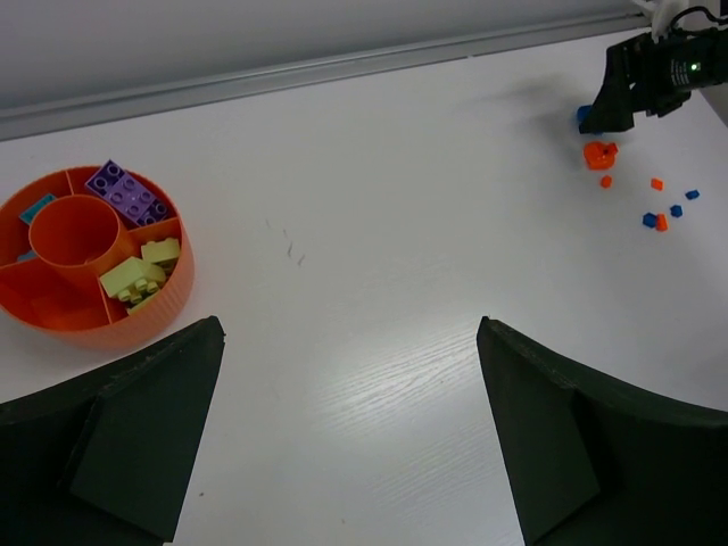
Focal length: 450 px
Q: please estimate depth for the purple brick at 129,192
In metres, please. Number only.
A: 0.380
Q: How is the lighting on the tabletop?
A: The lighting is rather dim, with a soft, pale reflection near the middle of the tabletop.
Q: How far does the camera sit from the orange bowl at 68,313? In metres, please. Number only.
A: 0.398
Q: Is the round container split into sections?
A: Yes, it has dividers.
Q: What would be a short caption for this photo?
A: Robot grippers at a white table
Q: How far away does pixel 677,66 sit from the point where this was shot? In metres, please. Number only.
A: 0.489
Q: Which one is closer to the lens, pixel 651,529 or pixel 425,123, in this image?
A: pixel 651,529
